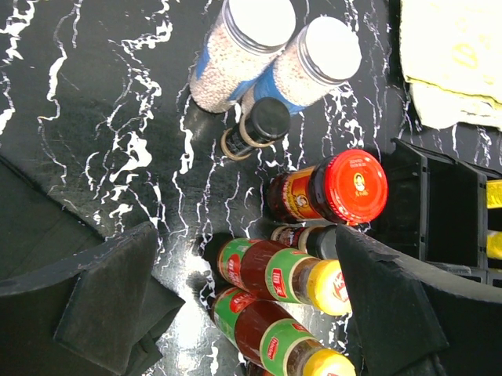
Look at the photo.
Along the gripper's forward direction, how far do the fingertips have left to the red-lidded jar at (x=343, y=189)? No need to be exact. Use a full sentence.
Only counting the approach direction, the red-lidded jar at (x=343, y=189) is forward of the fingertip plane by 9 centimetres.

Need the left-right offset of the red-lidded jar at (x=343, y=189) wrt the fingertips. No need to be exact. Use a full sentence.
To line the gripper up with the red-lidded jar at (x=343, y=189), it needs to move 8 centimetres to the right.

